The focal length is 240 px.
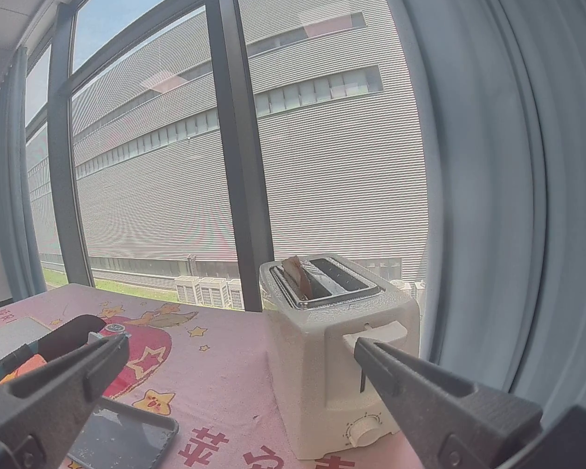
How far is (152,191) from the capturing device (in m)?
1.002

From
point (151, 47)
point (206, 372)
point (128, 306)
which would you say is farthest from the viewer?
point (151, 47)

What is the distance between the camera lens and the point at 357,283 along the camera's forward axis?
10.60 inches

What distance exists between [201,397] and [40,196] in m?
2.349

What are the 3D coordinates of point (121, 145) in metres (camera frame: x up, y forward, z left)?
(0.472, 1.012, 0.887)

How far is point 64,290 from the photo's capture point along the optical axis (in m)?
0.672

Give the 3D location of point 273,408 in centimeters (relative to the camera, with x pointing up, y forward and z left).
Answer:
(-22.6, 27.6, 1.7)

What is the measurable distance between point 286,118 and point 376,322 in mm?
734

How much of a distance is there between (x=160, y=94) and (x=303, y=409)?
121.6 cm

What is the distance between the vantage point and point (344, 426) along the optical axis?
200 mm

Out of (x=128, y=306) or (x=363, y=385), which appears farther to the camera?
(x=128, y=306)

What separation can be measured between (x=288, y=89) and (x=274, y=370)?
0.800m

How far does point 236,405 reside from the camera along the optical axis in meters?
0.279

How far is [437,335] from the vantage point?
1.910ft

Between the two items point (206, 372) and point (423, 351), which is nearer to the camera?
point (206, 372)

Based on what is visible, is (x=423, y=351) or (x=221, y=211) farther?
(x=221, y=211)

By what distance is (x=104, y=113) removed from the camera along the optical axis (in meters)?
1.016

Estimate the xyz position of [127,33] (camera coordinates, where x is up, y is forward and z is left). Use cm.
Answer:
(106.2, 81.8, 81.0)

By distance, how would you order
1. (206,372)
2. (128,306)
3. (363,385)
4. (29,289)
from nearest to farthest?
(363,385) < (206,372) < (128,306) < (29,289)

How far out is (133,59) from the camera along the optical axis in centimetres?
88.8

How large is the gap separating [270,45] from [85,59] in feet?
4.728

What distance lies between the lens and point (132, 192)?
1.045m

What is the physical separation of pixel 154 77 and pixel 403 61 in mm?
1041
